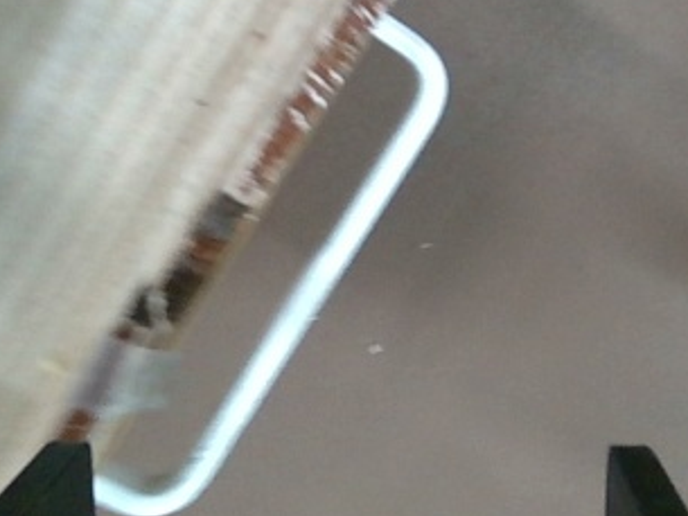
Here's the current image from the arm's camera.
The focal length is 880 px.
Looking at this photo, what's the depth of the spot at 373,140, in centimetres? 40.5 centimetres
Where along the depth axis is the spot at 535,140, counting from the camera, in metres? 0.410 metres
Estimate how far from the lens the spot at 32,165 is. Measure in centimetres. 27.9 centimetres
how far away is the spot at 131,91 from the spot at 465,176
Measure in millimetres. 186 millimetres
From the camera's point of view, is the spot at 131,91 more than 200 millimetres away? yes
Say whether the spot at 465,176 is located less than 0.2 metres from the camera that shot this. no
